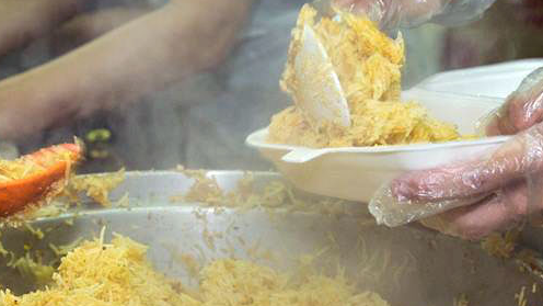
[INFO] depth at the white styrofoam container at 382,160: 99.7 centimetres
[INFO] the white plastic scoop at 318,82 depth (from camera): 108.4 centimetres
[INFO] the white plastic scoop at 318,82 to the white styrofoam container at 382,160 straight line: 11.2 centimetres
